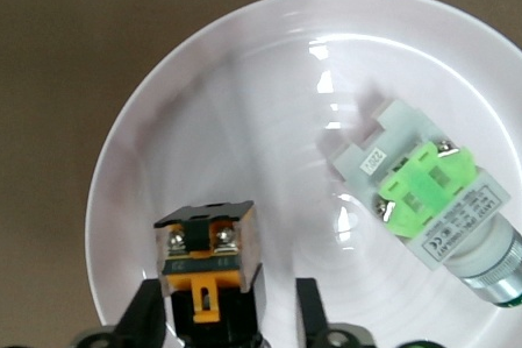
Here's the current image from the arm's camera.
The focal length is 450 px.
In the picture, would the plate at 238,116 be moved right or left to get to the green-topped component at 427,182?
1) right
2) left
-> 1
Image-space vertical direction needed to move the plate at 238,116 onto the green-topped component: up or down?
1) down
2) up
-> 1
Hey, can you tell me if the green-topped component is wider than 1 cm?
1) Yes
2) No
-> 1
